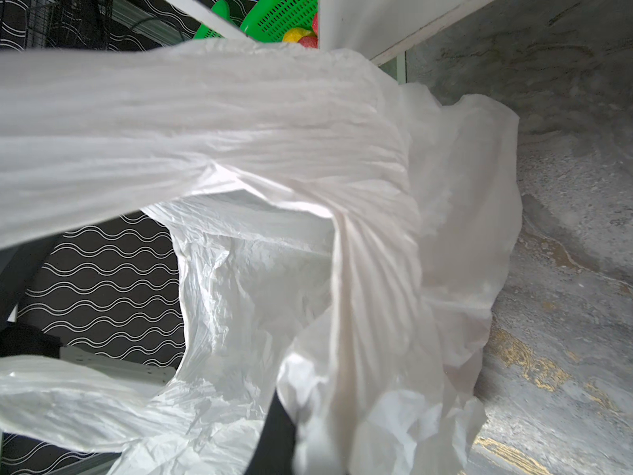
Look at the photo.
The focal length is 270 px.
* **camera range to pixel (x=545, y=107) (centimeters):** 26.5
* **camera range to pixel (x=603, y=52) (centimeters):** 24.2
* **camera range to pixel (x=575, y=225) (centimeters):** 24.8
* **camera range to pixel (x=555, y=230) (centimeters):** 25.7
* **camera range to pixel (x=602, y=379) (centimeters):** 23.5
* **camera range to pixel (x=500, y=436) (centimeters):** 27.5
